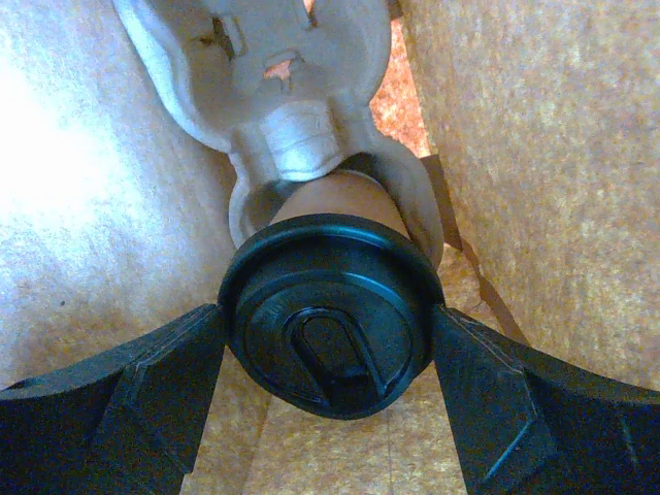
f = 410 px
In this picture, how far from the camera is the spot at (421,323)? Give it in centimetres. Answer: 12.8
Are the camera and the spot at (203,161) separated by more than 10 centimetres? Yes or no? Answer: yes
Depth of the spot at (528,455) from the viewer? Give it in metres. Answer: 0.078
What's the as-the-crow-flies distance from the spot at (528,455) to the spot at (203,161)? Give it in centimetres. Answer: 20.4
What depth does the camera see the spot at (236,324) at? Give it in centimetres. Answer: 13.4
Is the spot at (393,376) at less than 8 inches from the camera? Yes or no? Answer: yes
